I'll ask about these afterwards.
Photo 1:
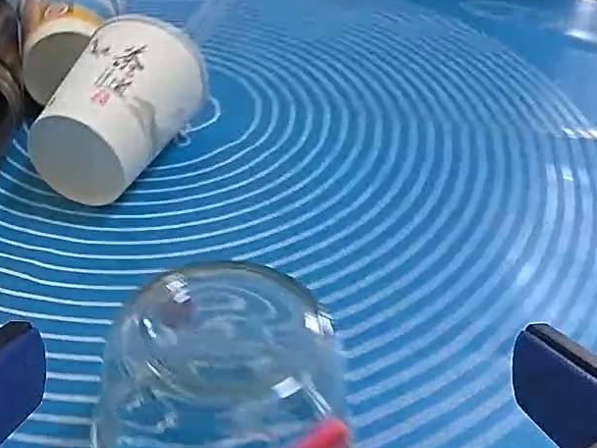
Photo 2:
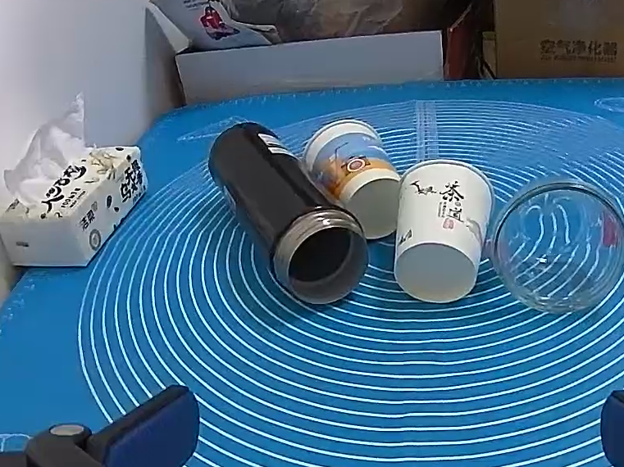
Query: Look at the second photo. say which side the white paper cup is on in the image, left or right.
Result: Right.
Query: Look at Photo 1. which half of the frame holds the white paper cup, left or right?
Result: Left.
